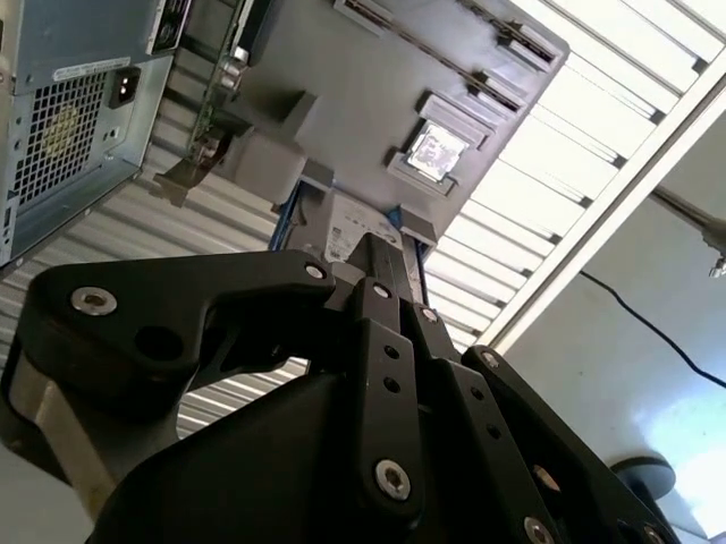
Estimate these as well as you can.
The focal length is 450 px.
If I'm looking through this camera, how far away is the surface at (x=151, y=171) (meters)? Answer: Somewhere near 0.364 m.
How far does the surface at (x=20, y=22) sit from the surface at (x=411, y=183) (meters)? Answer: Roughly 0.250 m in a straight line.
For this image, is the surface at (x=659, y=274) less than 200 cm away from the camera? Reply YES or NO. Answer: YES.
